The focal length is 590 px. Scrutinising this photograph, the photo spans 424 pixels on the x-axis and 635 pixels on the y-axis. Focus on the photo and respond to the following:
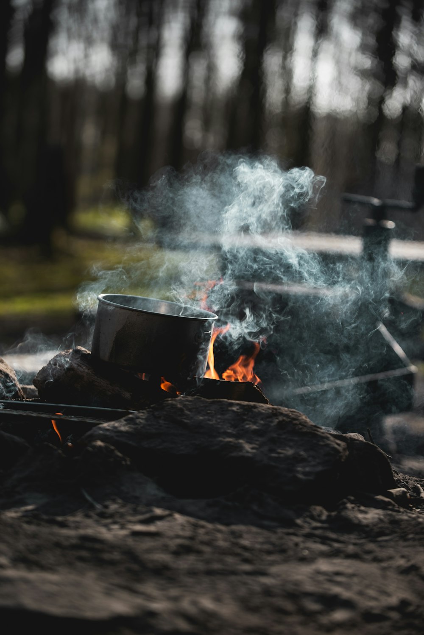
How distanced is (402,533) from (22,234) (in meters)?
14.2

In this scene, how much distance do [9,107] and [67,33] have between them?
2915 mm

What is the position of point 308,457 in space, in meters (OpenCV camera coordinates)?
(0.35, 0.50, 2.11)

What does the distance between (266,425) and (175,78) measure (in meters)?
17.1

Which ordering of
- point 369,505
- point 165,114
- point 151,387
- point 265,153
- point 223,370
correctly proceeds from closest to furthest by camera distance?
point 369,505 < point 151,387 < point 223,370 < point 265,153 < point 165,114

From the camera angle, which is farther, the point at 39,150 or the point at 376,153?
the point at 39,150

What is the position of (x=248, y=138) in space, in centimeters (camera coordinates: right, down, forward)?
(89, -439, 1439)

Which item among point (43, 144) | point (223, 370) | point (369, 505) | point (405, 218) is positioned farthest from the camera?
point (43, 144)

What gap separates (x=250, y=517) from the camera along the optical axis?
6.28 ft

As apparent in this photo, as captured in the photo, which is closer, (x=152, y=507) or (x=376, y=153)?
(x=152, y=507)

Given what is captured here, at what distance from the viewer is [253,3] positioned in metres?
14.3

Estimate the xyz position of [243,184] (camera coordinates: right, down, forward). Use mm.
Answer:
(251, -1069, 4715)

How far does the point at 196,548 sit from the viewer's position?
1.71m

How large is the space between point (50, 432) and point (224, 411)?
0.80m

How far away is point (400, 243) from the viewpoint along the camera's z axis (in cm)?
748

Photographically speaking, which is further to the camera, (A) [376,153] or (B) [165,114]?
(B) [165,114]

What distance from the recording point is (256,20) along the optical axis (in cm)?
1411

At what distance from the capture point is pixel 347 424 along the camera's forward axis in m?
4.68

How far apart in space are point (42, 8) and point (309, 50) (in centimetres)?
893

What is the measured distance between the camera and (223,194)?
4.92m

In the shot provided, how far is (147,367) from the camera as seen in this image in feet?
8.93

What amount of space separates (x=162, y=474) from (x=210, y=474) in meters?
0.17

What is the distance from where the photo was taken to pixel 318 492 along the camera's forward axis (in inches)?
81.4
